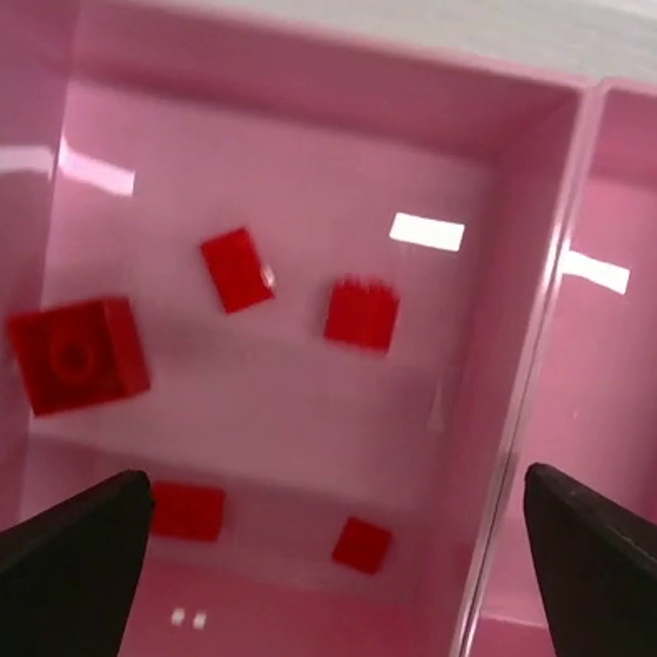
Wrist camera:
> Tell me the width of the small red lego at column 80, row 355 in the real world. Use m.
0.035
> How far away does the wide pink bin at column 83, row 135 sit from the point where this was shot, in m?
0.207
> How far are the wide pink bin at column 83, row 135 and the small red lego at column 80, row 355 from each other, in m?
0.071
